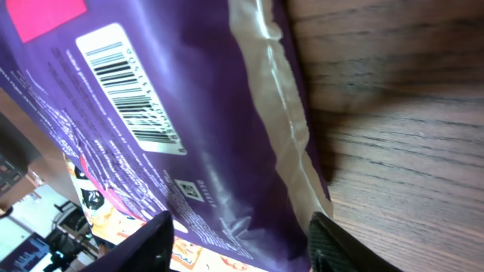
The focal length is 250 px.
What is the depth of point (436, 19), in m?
0.07
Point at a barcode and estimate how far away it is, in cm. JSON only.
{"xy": [104, 46], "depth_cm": 6.1}
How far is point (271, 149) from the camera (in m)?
0.08
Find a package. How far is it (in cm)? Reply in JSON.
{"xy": [155, 83], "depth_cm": 6.1}
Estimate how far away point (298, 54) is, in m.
0.09
